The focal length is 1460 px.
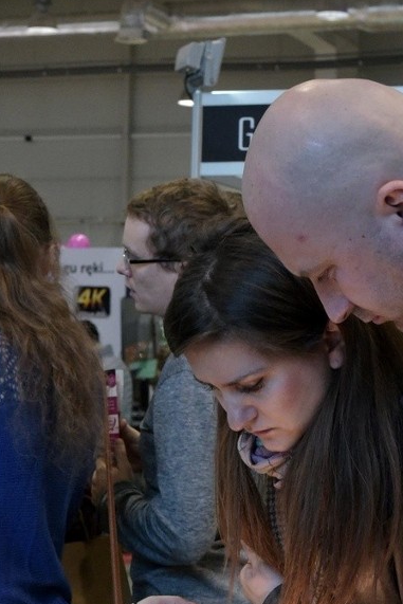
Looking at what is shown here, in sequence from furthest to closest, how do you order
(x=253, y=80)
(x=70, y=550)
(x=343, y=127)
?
(x=253, y=80) → (x=70, y=550) → (x=343, y=127)

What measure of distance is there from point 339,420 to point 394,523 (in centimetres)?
15

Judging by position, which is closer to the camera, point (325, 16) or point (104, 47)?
point (325, 16)

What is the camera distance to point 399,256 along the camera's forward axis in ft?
4.47

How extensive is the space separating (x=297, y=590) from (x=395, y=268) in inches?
22.6

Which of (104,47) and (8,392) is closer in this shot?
(8,392)

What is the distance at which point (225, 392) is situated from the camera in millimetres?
1914

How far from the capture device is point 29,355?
8.53 ft

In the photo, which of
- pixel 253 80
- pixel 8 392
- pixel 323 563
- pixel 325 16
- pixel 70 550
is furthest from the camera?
pixel 253 80

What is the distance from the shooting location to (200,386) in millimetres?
2743

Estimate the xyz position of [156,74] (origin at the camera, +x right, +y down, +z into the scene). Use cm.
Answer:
(-49, -243, 1596)

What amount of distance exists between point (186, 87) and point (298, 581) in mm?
2271

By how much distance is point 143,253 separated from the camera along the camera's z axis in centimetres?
319

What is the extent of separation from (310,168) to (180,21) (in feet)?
38.0

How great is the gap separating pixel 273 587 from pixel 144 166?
14.5 m

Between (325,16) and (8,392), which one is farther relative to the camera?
(325,16)

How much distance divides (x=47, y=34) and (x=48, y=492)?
39.9ft

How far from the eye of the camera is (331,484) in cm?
176

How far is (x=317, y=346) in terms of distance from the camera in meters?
1.87

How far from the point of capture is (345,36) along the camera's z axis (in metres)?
15.2

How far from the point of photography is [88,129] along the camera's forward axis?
650 inches

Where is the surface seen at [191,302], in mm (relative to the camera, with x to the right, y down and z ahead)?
(-12, 0, 1916)

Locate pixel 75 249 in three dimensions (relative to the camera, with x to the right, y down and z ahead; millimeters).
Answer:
(-739, -308, 8664)
